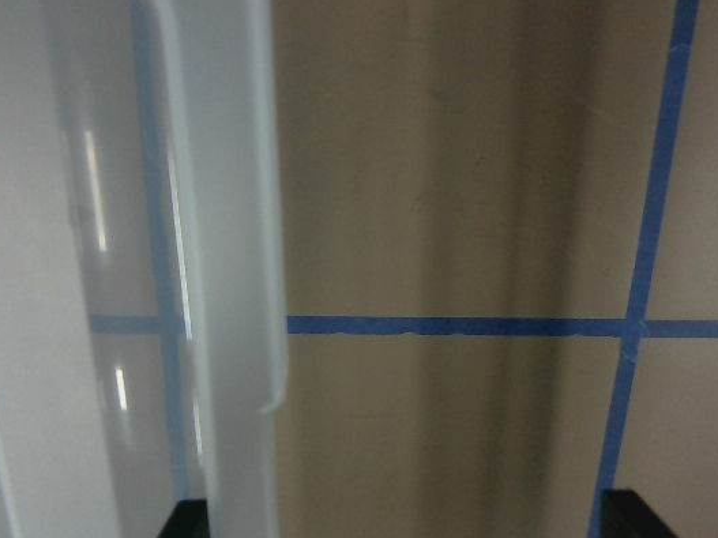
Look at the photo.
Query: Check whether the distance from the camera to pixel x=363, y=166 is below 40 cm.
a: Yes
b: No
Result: a
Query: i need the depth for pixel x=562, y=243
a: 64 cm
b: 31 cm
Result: b
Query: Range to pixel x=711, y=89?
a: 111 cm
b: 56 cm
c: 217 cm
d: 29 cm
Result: d
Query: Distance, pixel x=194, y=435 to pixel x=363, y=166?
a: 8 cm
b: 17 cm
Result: b
